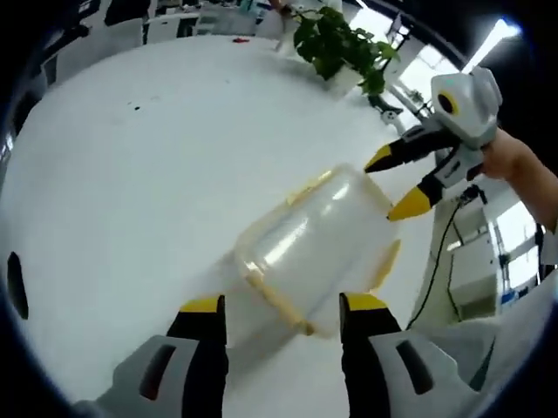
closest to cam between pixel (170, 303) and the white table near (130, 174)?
pixel (170, 303)
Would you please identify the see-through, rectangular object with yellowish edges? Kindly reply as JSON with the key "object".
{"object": "plastic container"}
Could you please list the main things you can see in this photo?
I can see a clear container with yellowish clips, a white table, a green potted plant, and grippers with yellow tips.
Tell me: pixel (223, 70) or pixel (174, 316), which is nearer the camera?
pixel (174, 316)
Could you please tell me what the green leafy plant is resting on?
The green leafy plant is in a pot on the white table.
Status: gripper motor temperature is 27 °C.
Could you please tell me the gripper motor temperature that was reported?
27 °C
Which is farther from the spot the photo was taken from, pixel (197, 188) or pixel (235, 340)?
pixel (197, 188)
